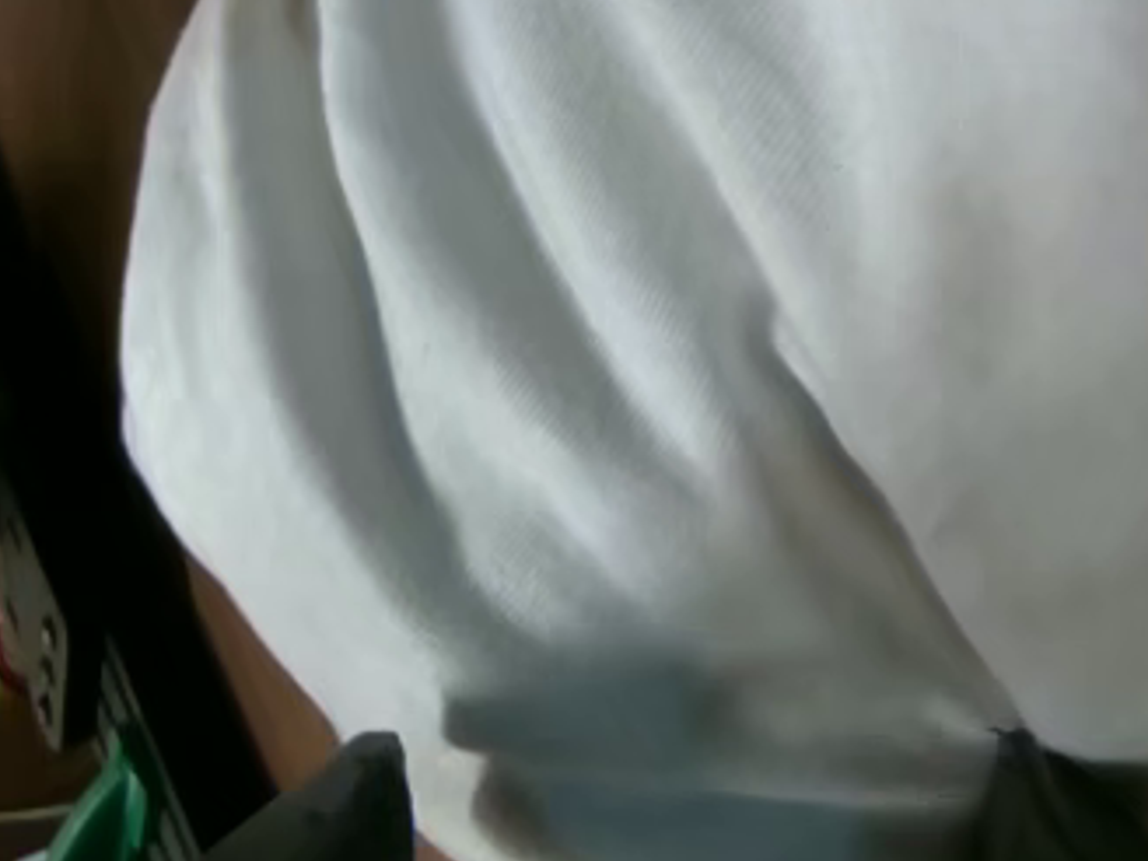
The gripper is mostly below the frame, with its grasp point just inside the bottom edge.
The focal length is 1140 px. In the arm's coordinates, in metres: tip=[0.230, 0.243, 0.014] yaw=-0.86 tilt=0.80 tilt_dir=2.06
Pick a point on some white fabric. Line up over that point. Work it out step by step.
White fabric: at (978, 257)
Where the gripper would land: (803, 765)
Error right in the picture ≈ 0.011 m
Error up in the picture ≈ 0.047 m
Picture right, in the arm's axes = (cos(yaw), sin(yaw)) = (cos(-0.86), sin(-0.86)) = (0.652, -0.758)
Picture up, in the arm's axes = (-sin(yaw), cos(yaw)) = (0.758, 0.652)
Move = error right × picture right + error up × picture up = 0.011 × (0.652, -0.758) + 0.047 × (0.758, 0.652) = (0.043, 0.022) m
Target = tip + move = (0.230, 0.243) + (0.043, 0.022) = (0.273, 0.265) m
Length of the move = √(0.043² + 0.022²) = 0.048 m
Lined up already (within 0.02 m)? 0.048 ≥ 0.02, so no
